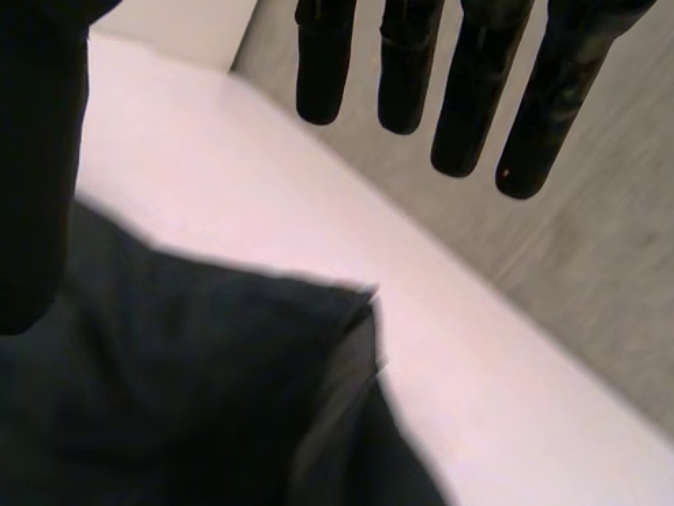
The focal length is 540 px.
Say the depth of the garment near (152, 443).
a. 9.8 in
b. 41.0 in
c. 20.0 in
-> a.
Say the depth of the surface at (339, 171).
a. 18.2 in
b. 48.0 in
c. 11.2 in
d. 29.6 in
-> d.
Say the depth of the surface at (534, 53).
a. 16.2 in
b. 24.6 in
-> b.
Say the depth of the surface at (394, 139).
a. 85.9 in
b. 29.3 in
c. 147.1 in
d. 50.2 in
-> b.
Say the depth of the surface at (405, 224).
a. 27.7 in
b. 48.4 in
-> a.
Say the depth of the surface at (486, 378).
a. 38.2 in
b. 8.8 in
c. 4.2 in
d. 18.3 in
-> d.
